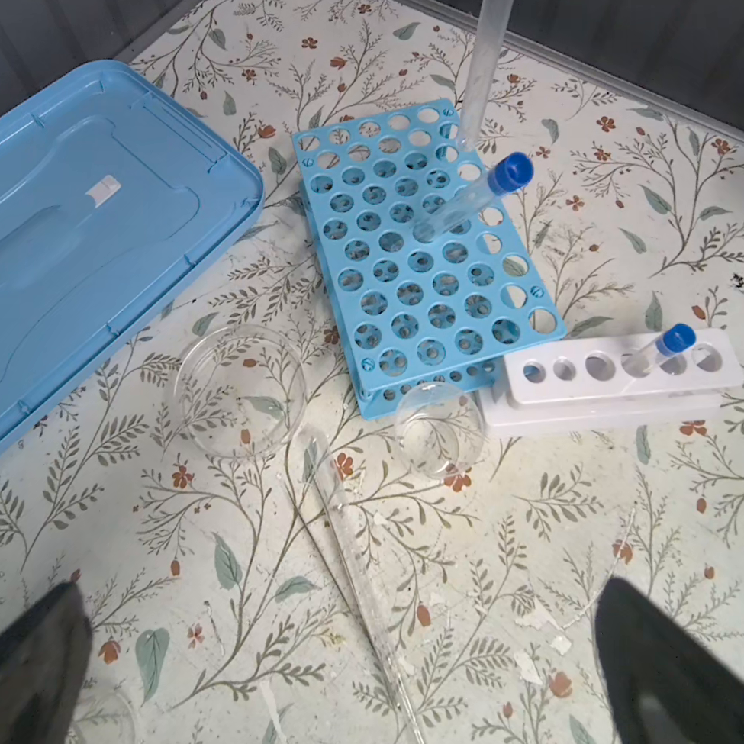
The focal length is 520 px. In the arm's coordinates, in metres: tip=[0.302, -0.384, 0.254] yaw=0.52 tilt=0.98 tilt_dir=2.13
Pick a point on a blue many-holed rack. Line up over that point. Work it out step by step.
Blue many-holed rack: at (437, 305)
Spot straight below the gripper: (354, 624)
Gap right in the picture ≈ 0.055 m
Gap up in the picture ≈ 0.161 m
Picture right, in the arm's axes = (cos(yaw), sin(yaw)) = (cos(0.52), sin(0.52)) = (0.868, 0.497)
Picture up, in the arm's axes = (-sin(yaw), cos(yaw)) = (-0.497, 0.868)
Move = gap right × picture right + gap up × picture up = 0.055 × (0.868, 0.497) + 0.161 × (-0.497, 0.868) = (-0.032, 0.167) m
New position = tip + move = (0.302, -0.384) + (-0.032, 0.167) = (0.270, -0.217) m
Length of the move = √((-0.032)² + 0.167²) = 0.170 m
Lined up before the move (within 0.02 m)? 0.170 ≥ 0.02, so no
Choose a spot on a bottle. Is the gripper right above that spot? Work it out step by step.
Bottle: at (513, 172)
Spot straight below the gripper: (354, 624)
Gap right in the picture ≈ 0.082 m
Gap up in the picture ≈ 0.175 m
Picture right, in the arm's axes = (cos(yaw), sin(yaw)) = (cos(0.52), sin(0.52)) = (0.868, 0.497)
Picture up, in the arm's axes = (-sin(yaw), cos(yaw)) = (-0.497, 0.868)
Move = gap right × picture right + gap up × picture up = 0.082 × (0.868, 0.497) + 0.175 × (-0.497, 0.868) = (-0.016, 0.193) m
New position = tip + move = (0.302, -0.384) + (-0.016, 0.193) = (0.286, -0.191) m
Length of the move = √((-0.016)² + 0.193²) = 0.194 m
Lined up (within 0.02 m)? 0.194 ≥ 0.02, so no
